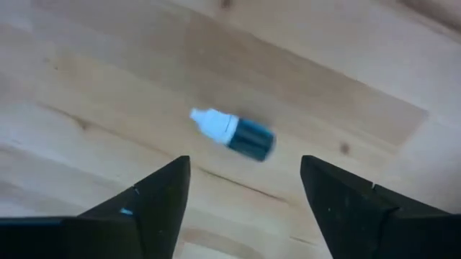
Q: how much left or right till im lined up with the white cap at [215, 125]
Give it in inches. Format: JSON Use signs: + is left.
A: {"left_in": 0.8}
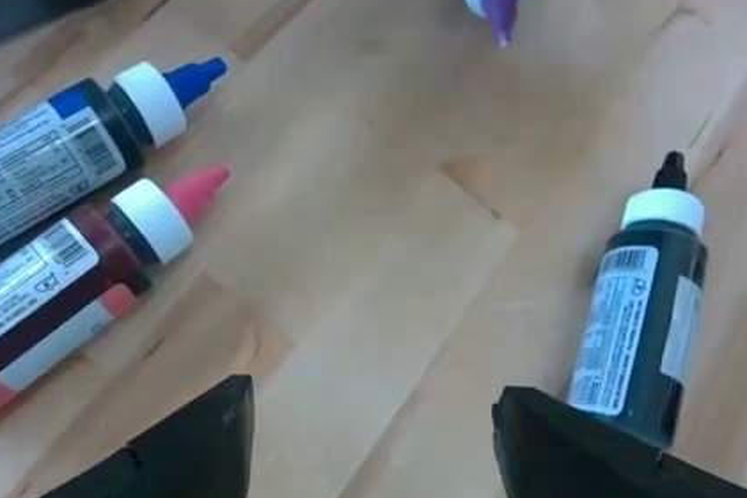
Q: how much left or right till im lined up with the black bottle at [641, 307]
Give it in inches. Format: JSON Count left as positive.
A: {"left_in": -3.8}
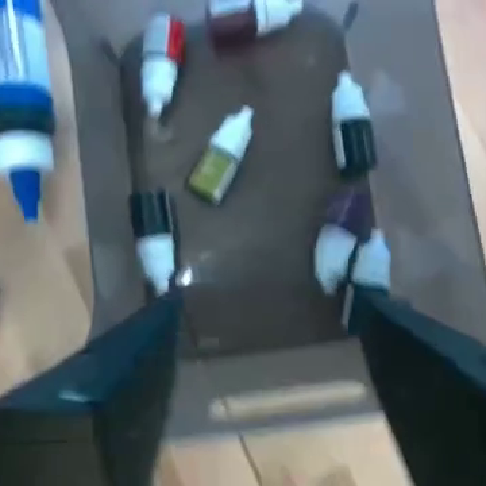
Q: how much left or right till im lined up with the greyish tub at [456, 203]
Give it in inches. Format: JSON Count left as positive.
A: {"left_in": -4.0}
